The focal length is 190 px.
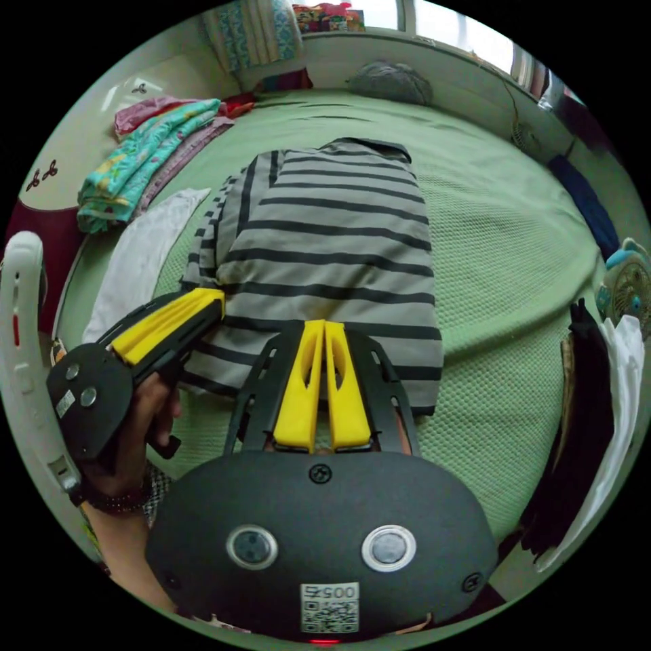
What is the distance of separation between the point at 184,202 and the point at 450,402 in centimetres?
53.2

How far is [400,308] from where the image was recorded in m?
0.171

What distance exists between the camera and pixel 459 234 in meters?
0.203

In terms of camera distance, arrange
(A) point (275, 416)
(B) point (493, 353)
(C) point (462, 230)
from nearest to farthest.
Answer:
(A) point (275, 416) < (B) point (493, 353) < (C) point (462, 230)

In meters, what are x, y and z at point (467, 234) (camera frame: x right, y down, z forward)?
(0.197, -0.133, 0.203)

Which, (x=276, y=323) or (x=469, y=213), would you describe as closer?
(x=276, y=323)

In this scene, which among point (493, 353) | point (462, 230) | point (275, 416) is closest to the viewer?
point (275, 416)

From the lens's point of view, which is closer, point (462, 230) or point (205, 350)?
point (205, 350)

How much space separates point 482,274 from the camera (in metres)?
0.190

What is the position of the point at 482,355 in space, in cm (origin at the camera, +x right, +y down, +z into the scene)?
(17.1, 2.8, 16.6)

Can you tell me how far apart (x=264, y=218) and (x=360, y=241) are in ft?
0.344

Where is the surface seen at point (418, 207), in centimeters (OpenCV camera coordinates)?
(11.4, -15.2, 19.2)

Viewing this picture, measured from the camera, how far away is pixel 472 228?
205 mm

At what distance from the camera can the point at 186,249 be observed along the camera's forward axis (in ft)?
0.708

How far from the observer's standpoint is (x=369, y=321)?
170 millimetres

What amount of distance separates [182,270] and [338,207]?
0.722ft

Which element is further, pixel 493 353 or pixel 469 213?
pixel 469 213

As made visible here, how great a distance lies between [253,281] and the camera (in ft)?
0.566

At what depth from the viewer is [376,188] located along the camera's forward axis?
0.640 feet

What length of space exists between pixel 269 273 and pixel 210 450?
0.210 meters

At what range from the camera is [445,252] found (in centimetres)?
19.9

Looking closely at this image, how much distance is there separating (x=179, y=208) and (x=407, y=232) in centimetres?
40.5

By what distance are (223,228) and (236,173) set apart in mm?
234
